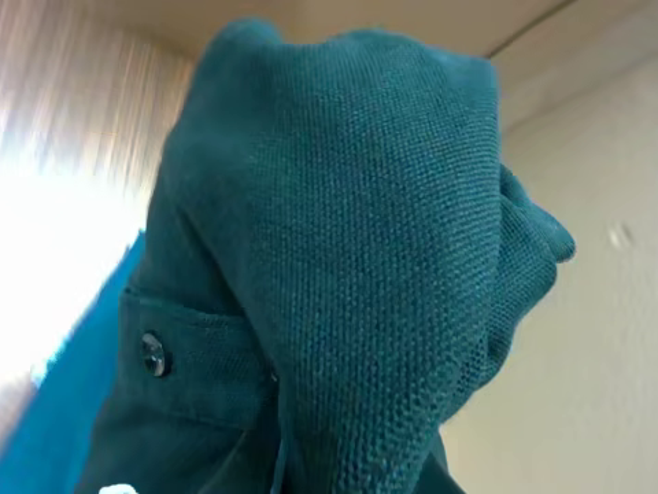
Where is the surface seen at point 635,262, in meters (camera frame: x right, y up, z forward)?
(0.281, -0.014, 0.399)

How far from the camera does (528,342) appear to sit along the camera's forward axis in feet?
1.522

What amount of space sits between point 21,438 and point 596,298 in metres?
0.480

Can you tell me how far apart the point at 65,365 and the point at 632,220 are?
1.612ft

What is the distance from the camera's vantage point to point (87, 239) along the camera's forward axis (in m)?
0.389

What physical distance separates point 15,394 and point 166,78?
1.085 ft

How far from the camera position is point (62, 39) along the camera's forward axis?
1.395 ft

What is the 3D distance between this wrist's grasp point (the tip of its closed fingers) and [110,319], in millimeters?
288

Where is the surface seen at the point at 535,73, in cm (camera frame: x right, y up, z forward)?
(23.2, 19.5, 49.4)

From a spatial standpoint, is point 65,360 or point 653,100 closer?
point 65,360

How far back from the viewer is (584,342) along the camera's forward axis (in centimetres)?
41.6

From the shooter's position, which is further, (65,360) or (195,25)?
(195,25)

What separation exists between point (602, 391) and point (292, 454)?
16.61 inches

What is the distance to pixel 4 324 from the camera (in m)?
0.339

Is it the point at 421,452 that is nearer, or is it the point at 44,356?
the point at 421,452

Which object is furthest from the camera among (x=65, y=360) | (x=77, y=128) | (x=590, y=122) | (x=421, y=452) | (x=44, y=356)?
(x=590, y=122)

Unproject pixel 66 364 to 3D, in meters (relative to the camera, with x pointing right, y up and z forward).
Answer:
(-0.183, -0.082, 0.312)

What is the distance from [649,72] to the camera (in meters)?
0.427

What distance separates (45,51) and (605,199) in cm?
55.5

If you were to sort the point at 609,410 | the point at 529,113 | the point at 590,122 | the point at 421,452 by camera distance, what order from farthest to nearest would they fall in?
the point at 529,113 → the point at 590,122 → the point at 609,410 → the point at 421,452

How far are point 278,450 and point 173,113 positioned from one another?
1.541 feet

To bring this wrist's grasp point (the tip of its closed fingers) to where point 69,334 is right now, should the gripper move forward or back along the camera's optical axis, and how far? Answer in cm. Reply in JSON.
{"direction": "forward", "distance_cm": 23.1}

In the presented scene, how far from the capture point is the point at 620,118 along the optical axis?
441 millimetres

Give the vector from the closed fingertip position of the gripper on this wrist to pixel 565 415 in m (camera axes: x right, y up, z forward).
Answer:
(0.222, -0.125, 0.317)

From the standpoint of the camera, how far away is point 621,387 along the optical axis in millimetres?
379

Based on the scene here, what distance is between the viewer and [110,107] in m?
0.434

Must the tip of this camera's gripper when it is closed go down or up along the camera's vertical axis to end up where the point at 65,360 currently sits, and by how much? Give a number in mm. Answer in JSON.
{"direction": "down", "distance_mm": 45}
